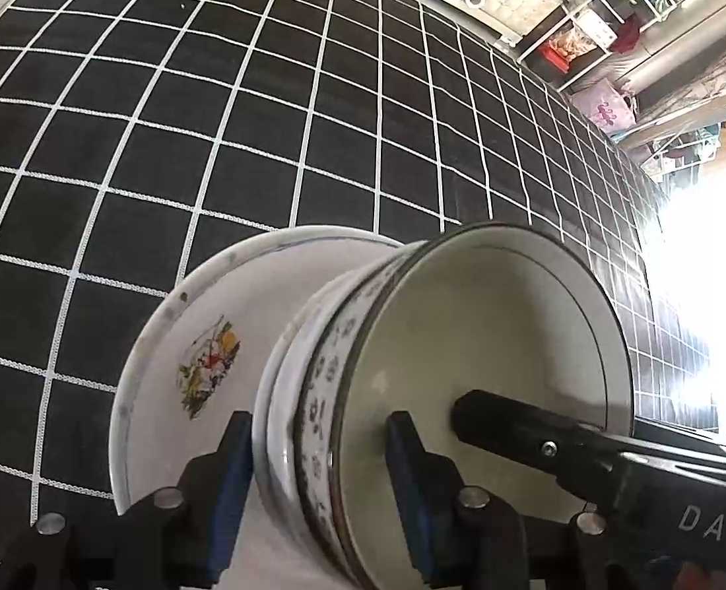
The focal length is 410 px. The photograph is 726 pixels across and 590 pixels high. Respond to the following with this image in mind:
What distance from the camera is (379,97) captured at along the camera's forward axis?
0.27m

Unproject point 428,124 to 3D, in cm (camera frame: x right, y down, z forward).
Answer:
(5.2, -12.9, 28.7)

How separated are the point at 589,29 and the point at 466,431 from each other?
6.262ft

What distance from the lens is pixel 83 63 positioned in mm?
167

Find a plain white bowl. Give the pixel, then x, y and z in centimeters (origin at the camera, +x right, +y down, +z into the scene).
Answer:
(276, 400), at (-2.3, 2.8, 10.5)

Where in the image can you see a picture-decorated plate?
(181,361)

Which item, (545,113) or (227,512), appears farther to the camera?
(545,113)

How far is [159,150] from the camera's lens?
17.8 cm

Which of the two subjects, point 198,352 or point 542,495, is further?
point 542,495

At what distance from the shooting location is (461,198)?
0.28 m

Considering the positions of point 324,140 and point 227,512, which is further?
point 324,140

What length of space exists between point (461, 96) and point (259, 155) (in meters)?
0.22

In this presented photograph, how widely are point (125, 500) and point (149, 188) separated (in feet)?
0.46

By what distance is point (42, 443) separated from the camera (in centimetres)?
11.6

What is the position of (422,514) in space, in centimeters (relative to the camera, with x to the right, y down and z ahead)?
(1.3, 4.4, 7.4)

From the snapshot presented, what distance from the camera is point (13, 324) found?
12.2cm

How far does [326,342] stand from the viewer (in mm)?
99

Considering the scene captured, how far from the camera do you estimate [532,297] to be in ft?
0.48

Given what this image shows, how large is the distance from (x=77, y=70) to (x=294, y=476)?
0.24 meters
